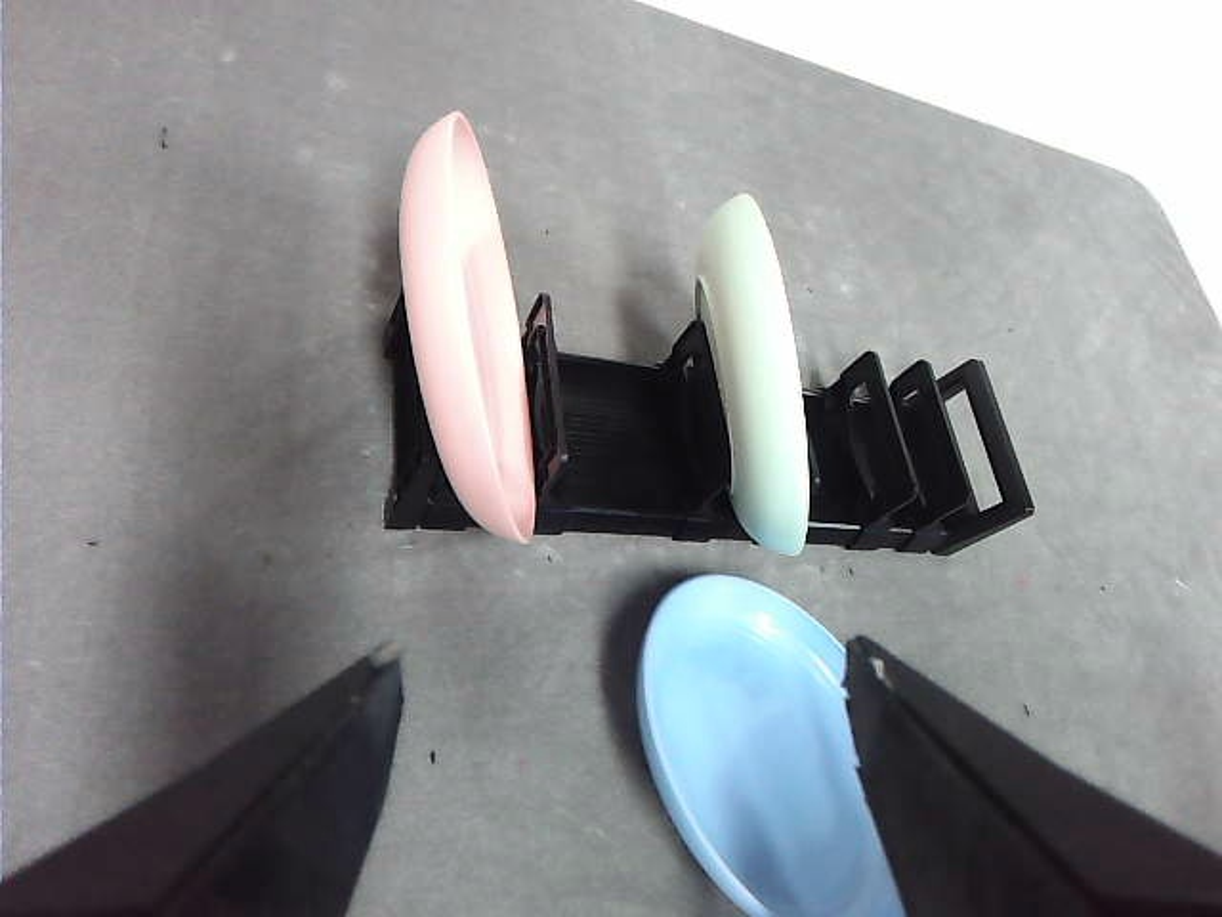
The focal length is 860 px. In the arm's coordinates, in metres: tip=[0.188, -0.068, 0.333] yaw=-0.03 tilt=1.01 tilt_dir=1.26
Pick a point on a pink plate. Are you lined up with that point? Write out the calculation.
Pink plate: pixel (468, 344)
Spot straight below the gripper: below the image
Gap right in the image ≈ -0.003 m
Gap up in the image ≈ 0.172 m
Image right, in the arm's axes = (cos(yaw), sin(yaw)) = (cos(-0.03), sin(-0.03)) = (1.000, -0.030)
Image up, in the arm's axes = (-sin(yaw), cos(yaw)) = (0.030, 1.000)
Move = gap right × image right + gap up × image up = -0.003 × (1.000, -0.030) + 0.172 × (0.030, 1.000) = (0.002, 0.172) m
Goal = tip + move = (0.188, -0.068) + (0.002, 0.172) = (0.190, 0.104) m
Length of the move = √(0.002² + 0.172²) = 0.172 m
Lined up (within 0.02 m)? 0.172 ≥ 0.02, so no
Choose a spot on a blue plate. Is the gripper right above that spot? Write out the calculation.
Blue plate: pixel (755, 736)
Spot straight below the gripper: below the image
Gap right in the image ≈ 0.216 m
Gap up in the image ≈ 0.100 m
Image right, in the arm's axes = (cos(yaw), sin(yaw)) = (cos(-0.03), sin(-0.03)) = (1.000, -0.030)
Image up, in the arm's axes = (-sin(yaw), cos(yaw)) = (0.030, 1.000)
Move = gap right × image right + gap up × image up = 0.216 × (1.000, -0.030) + 0.100 × (0.030, 1.000) = (0.219, 0.094) m
Goal = tip + move = (0.188, -0.068) + (0.219, 0.094) = (0.407, 0.026) m
Length of the move = √(0.219² + 0.094²) = 0.238 m
Lined up (within 0.02 m)? 0.238 ≥ 0.02, so no
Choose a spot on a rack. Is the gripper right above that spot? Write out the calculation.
Rack: pixel (611, 440)
Spot straight below the gripper: below the image
Gap right in the image ≈ 0.119 m
Gap up in the image ≈ 0.263 m
Image right, in the arm's axes = (cos(yaw), sin(yaw)) = (cos(-0.03), sin(-0.03)) = (1.000, -0.030)
Image up, in the arm's axes = (-sin(yaw), cos(yaw)) = (0.030, 1.000)
Move = gap right × image right + gap up × image up = 0.119 × (1.000, -0.030) + 0.263 × (0.030, 1.000) = (0.127, 0.259) m
Goal = tip + move = (0.188, -0.068) + (0.127, 0.259) = (0.315, 0.191) m
Length of the move = √(0.127² + 0.259²) = 0.288 m
Lined up (within 0.02 m)? 0.288 ≥ 0.02, so no
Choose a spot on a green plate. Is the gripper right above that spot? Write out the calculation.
Green plate: pixel (755, 363)
Spot straight below the gripper: below the image
Gap right in the image ≈ 0.126 m
Gap up in the image ≈ 0.209 m
Image right, in the arm's axes = (cos(yaw), sin(yaw)) = (cos(-0.03), sin(-0.03)) = (1.000, -0.030)
Image up, in the arm's axes = (-sin(yaw), cos(yaw)) = (0.030, 1.000)
Move = gap right × image right + gap up × image up = 0.126 × (1.000, -0.030) + 0.209 × (0.030, 1.000) = (0.132, 0.205) m
Goal = tip + move = (0.188, -0.068) + (0.132, 0.205) = (0.320, 0.137) m
Length of the move = √(0.132² + 0.205²) = 0.244 m
Lined up (within 0.02 m)? 0.244 ≥ 0.02, so no
